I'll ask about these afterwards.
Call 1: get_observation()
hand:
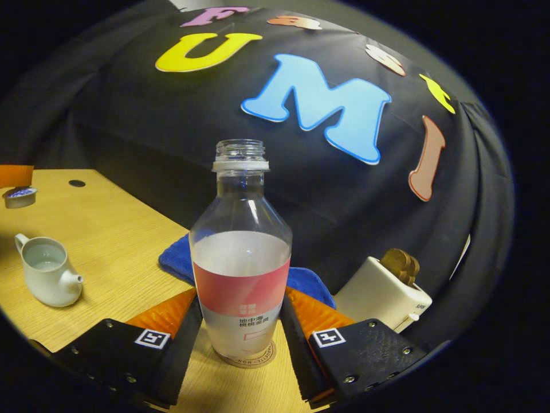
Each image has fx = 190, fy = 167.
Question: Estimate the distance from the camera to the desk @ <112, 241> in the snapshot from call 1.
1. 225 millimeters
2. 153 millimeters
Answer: 1

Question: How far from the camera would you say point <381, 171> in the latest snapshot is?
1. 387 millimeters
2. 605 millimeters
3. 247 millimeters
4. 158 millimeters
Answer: 1

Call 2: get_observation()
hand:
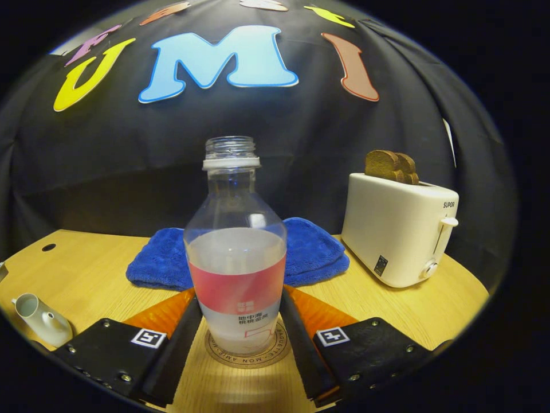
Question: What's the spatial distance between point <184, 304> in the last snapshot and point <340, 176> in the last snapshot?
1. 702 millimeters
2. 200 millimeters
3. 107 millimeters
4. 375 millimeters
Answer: 4

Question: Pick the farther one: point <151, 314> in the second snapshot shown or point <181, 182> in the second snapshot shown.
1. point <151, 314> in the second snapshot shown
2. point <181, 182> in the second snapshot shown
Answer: 2

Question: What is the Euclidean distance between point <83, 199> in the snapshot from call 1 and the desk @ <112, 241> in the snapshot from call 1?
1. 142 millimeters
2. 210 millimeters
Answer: 2

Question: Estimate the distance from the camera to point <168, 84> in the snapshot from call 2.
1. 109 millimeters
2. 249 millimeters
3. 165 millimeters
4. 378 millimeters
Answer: 2

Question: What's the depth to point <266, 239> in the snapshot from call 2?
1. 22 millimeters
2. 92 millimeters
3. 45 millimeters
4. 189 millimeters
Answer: 2

